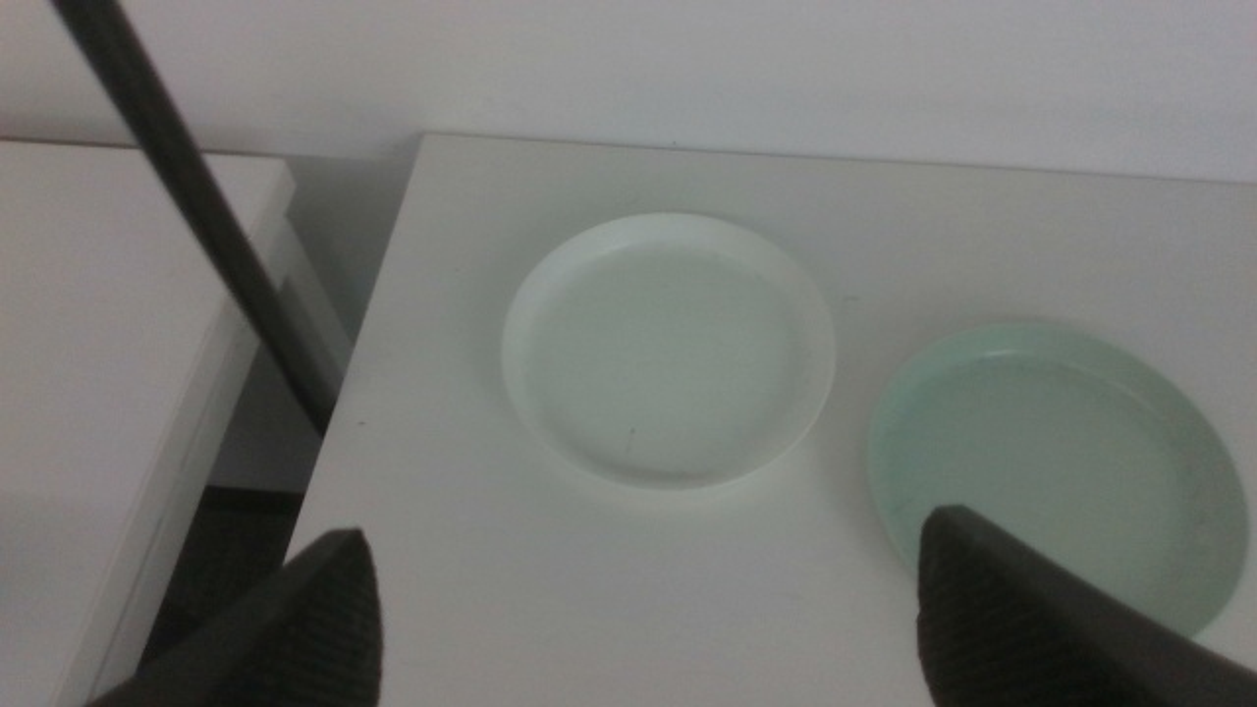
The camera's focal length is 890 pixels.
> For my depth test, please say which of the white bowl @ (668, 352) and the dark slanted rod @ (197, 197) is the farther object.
The white bowl.
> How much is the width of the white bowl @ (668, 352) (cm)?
Roughly 19 cm.
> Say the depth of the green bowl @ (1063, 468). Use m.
Roughly 0.49 m.
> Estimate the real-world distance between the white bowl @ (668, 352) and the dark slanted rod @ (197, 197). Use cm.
Roughly 26 cm.
